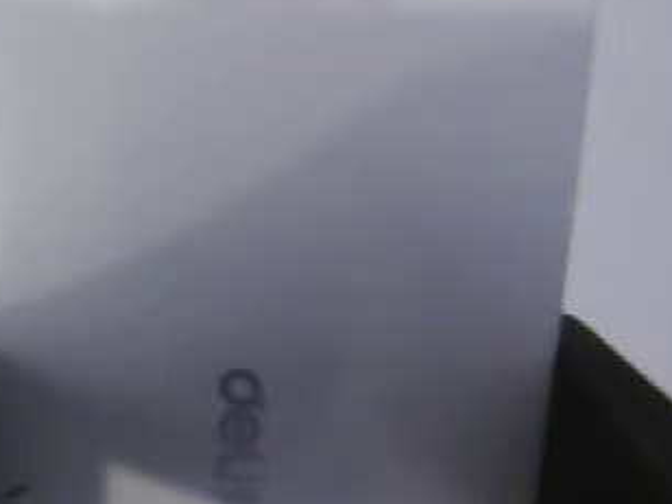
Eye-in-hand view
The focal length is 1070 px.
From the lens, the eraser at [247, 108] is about 9.5 centimeters away.
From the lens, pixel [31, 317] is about 10.3 centimeters away.
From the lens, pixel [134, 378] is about 10.5 centimeters away.
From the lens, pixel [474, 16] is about 9.4 centimeters away.
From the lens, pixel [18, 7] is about 9.1 centimeters away.
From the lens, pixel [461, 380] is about 10.7 centimeters away.
